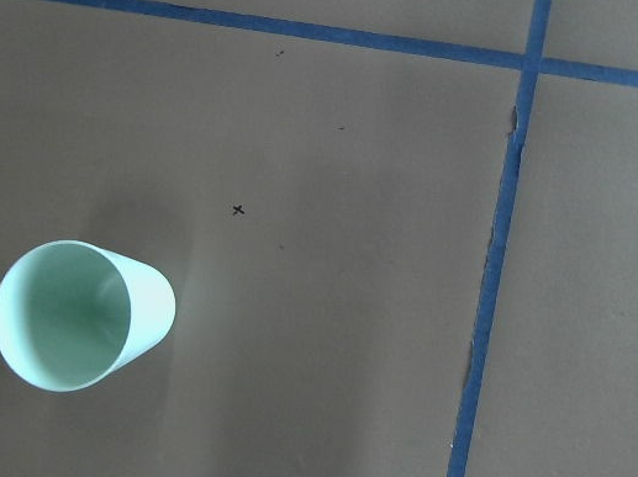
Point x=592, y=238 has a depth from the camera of 34 cm.
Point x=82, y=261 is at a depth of 33 cm.
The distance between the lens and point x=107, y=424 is 37 cm.
